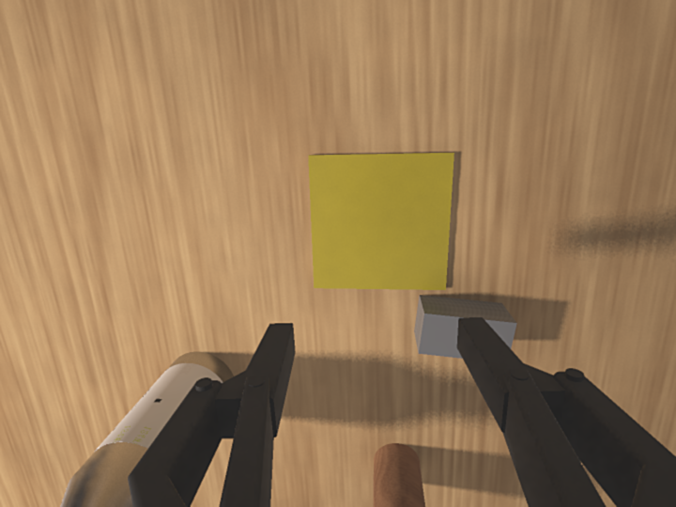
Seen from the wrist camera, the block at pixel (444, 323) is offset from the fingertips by 4.7 cm right.
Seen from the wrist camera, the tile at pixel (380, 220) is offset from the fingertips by 1.0 cm right.
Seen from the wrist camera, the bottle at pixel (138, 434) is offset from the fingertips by 11.9 cm left.
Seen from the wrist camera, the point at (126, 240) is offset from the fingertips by 15.8 cm left.
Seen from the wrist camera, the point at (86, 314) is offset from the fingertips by 19.7 cm left.
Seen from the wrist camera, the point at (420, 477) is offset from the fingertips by 4.1 cm right.
